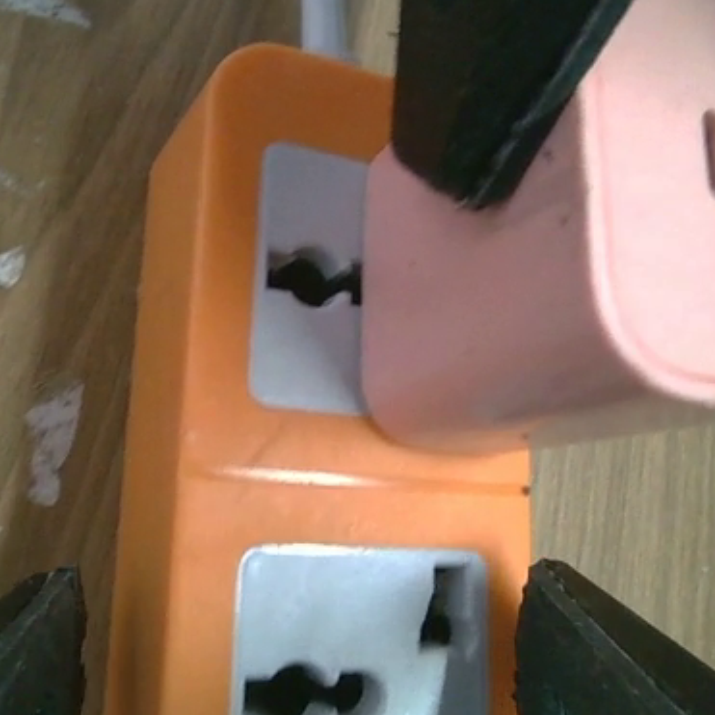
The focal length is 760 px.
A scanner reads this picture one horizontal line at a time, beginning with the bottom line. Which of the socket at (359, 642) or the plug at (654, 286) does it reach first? The socket
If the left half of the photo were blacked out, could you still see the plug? Yes
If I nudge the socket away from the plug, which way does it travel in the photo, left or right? Left
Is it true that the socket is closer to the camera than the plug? No
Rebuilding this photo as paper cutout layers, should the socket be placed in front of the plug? No
